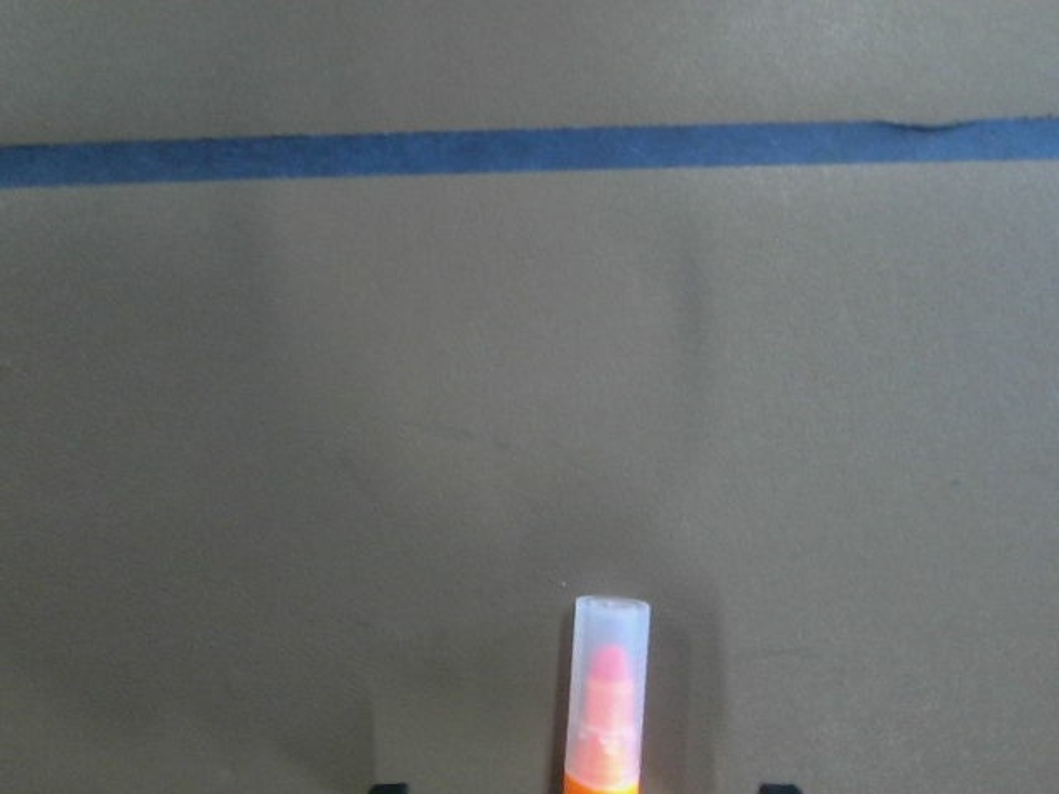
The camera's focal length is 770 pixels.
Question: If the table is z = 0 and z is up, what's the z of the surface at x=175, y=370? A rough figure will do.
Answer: It's 0.00 m up.

